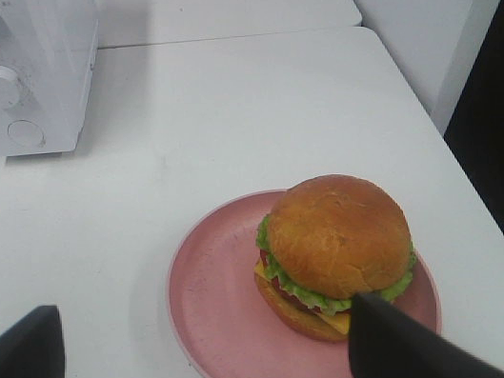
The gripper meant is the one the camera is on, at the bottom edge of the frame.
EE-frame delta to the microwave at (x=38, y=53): Left: 5.7 inches, up: 2.1 inches, forward: 14.5 inches.
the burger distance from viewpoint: 12.6 inches.
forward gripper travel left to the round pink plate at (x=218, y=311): 9.4 inches.
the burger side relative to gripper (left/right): Right.
